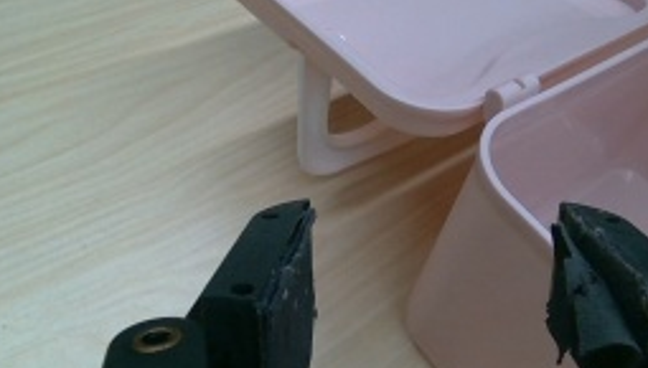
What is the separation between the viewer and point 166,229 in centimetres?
28.5

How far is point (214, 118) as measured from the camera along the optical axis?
1.095 ft

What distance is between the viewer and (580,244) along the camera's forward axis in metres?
0.092

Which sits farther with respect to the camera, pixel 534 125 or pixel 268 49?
pixel 268 49

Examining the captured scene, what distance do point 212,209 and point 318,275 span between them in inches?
2.60

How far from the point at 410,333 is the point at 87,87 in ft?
0.755

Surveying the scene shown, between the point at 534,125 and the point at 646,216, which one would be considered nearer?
the point at 534,125

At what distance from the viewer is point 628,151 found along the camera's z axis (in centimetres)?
33.1

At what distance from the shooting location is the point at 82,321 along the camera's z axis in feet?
0.828

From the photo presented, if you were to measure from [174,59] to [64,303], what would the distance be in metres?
0.167

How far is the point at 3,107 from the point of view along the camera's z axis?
32.0 centimetres

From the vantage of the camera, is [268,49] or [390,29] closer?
[390,29]

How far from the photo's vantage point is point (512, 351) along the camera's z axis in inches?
7.56

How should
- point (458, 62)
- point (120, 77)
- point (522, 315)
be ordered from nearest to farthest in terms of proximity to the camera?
point (522, 315) → point (458, 62) → point (120, 77)

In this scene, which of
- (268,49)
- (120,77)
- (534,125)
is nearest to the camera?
(534,125)

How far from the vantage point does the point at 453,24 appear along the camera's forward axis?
0.268m

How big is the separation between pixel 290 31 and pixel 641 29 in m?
0.163

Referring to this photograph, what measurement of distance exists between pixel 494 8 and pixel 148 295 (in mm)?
221

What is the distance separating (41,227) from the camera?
10.97 inches

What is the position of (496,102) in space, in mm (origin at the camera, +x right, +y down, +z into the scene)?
(59, -28, 184)

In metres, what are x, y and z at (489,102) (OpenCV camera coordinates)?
(0.057, -0.028, 0.186)

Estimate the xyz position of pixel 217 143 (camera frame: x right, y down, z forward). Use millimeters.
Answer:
(-59, -22, 323)

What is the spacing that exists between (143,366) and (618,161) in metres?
0.348
